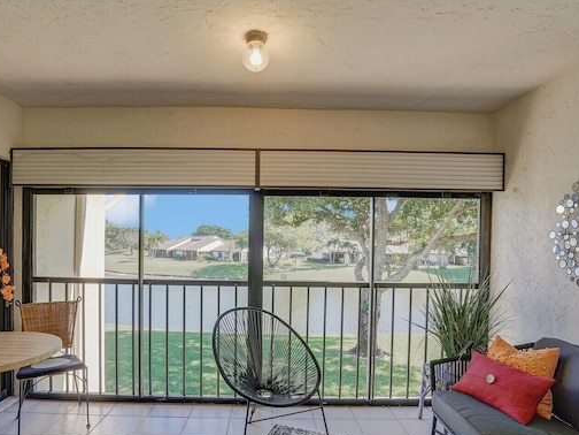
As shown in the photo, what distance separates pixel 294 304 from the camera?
3037 millimetres

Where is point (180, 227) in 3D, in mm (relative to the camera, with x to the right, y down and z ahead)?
(-896, 81, 2884)

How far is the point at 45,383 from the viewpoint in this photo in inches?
112

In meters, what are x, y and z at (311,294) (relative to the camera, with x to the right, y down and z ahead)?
(0.18, 0.64, 3.04)

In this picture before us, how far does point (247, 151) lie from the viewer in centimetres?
274

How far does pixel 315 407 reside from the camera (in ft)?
9.29

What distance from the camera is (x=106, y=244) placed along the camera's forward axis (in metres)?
2.87

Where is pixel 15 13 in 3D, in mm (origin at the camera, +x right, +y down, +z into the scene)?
(-1300, -968, 1599)

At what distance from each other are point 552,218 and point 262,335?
6.79ft

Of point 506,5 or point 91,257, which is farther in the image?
point 91,257

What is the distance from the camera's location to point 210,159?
2.72 m

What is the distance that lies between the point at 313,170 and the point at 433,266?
1.30 meters

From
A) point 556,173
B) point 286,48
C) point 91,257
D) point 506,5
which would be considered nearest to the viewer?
point 506,5

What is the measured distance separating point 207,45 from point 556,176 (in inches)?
89.6

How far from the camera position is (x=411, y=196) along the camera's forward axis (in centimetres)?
301

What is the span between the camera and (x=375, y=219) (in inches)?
119

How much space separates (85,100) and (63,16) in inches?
44.3

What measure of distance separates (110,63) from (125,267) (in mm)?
1569

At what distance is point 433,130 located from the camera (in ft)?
9.81

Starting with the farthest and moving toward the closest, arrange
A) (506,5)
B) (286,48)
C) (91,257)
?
1. (91,257)
2. (286,48)
3. (506,5)

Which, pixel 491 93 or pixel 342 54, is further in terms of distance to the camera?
pixel 491 93

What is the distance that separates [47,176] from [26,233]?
53cm

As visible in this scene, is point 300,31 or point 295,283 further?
point 295,283
